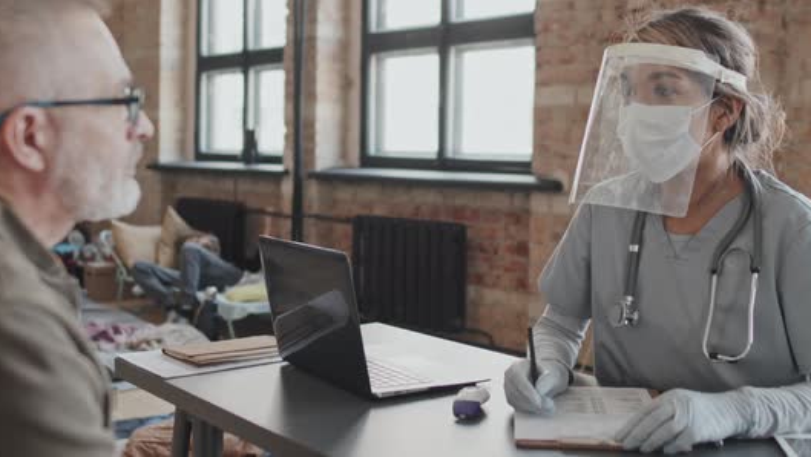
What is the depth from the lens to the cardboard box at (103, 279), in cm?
703.5
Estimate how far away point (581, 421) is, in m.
1.651
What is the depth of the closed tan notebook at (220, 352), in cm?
214.8
